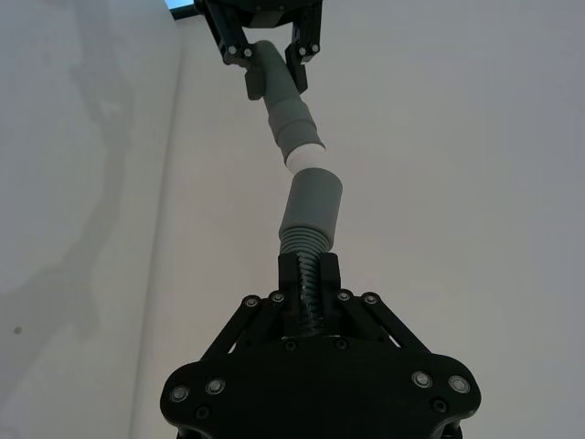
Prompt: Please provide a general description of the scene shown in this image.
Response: Two black robotic grippers face each other from the top and bottom of the view, each grasping a grey tubular part. The lower part is a ribbed hose with a smooth cuff, and the upper part is a stepped tube with a white end directed towards that cuff. The background consists of plain, pale surfaces, with a shadow on the left.

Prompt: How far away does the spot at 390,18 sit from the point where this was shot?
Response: 59.1 centimetres.

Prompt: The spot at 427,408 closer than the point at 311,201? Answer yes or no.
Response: Yes.

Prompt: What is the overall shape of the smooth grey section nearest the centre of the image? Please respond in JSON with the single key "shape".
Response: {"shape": "cylindrical"}

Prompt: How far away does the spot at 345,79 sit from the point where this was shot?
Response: 55.7 centimetres.

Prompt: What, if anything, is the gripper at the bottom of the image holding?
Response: It is holding a grey ribbed hose with a smooth cuff at its end.

